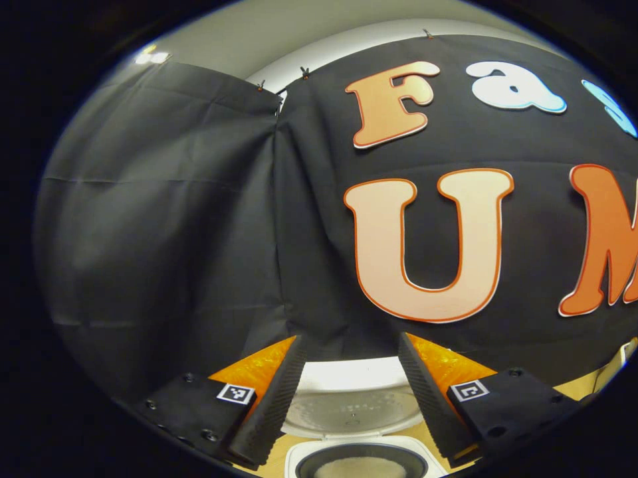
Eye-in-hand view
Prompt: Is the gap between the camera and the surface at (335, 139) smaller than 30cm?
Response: no

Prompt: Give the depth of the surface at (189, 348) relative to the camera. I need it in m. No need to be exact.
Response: 0.41m

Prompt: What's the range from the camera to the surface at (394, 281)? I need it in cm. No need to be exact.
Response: 39cm

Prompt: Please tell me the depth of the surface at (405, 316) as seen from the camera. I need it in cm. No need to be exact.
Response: 37cm

